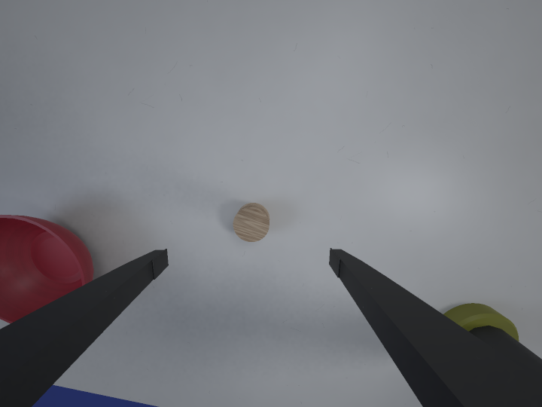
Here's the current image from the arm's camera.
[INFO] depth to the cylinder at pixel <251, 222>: 0.206 m
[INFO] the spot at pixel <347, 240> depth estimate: 0.233 m
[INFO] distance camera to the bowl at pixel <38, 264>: 0.240 m
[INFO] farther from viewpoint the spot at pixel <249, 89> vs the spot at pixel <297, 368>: the spot at pixel <297, 368>
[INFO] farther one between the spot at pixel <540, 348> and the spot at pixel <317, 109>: the spot at pixel <540, 348>
